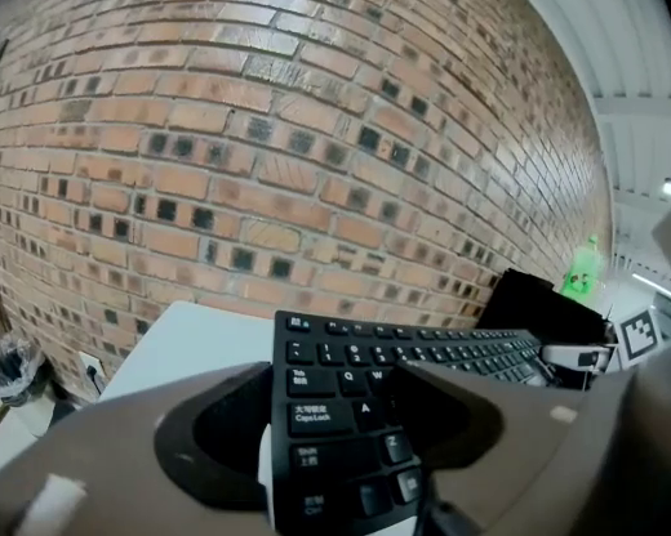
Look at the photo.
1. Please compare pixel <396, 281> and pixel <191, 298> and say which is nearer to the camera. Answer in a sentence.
Pixel <191, 298> is closer.
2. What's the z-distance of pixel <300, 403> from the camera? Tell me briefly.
Around 8.6 cm.
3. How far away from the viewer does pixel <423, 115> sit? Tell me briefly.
Depth: 33.9 cm.
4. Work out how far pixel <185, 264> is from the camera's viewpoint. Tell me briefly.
Looks like 32.8 cm.
